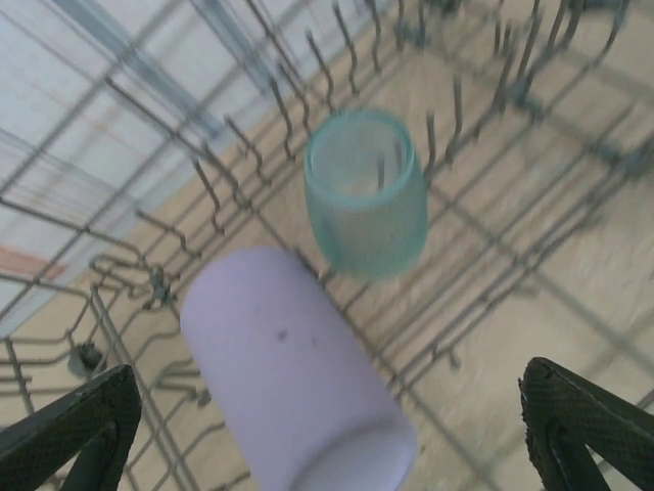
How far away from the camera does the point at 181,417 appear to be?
348 mm

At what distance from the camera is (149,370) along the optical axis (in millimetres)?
376

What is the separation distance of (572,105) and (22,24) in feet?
1.39

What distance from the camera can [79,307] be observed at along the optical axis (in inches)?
17.23

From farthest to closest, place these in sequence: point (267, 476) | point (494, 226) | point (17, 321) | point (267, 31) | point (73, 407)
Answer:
point (17, 321) → point (267, 31) → point (494, 226) → point (267, 476) → point (73, 407)

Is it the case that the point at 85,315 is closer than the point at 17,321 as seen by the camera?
Yes

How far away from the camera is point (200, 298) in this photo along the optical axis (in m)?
0.21

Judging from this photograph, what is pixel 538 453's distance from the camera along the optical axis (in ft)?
0.28

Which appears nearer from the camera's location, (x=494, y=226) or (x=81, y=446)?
(x=81, y=446)

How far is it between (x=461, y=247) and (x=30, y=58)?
0.37 metres

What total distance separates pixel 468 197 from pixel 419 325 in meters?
0.11

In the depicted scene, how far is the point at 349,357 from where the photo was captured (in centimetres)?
16.9

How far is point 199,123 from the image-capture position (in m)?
0.44

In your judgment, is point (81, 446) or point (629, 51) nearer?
point (81, 446)

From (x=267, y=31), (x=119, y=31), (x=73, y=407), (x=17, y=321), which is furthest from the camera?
(x=17, y=321)

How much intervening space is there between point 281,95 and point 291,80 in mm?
21

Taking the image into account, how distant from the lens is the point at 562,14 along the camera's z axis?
0.33 m

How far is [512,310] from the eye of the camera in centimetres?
27.8

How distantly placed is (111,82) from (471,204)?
332mm

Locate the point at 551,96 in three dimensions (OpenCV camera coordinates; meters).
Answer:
(0.180, -0.115, 0.311)

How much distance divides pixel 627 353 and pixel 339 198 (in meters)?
0.21

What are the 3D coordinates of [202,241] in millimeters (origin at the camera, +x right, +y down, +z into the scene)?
(-120, -1, 399)

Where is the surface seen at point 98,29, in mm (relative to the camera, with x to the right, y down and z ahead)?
(-185, -176, 325)
